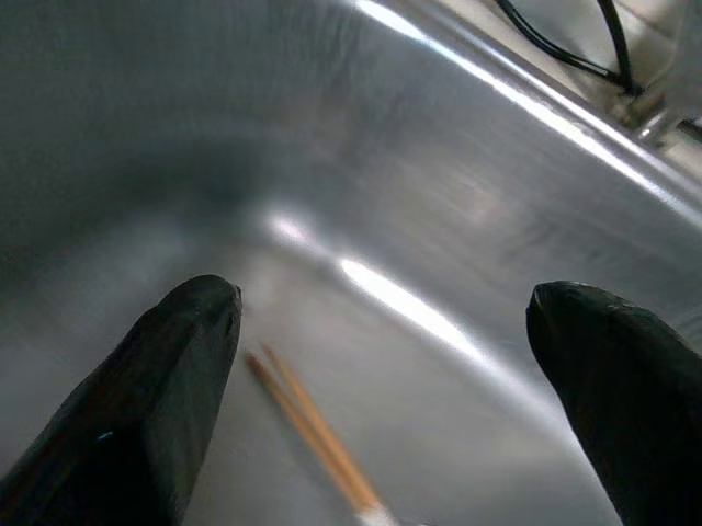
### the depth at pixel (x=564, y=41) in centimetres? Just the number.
27.7

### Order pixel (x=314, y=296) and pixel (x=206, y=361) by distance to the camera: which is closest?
pixel (x=206, y=361)

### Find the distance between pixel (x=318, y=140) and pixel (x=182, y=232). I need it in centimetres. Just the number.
10.5

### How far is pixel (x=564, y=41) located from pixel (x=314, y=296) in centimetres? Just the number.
23.4

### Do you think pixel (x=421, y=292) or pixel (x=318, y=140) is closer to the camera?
pixel (x=318, y=140)

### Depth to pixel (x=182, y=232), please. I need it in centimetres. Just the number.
28.2

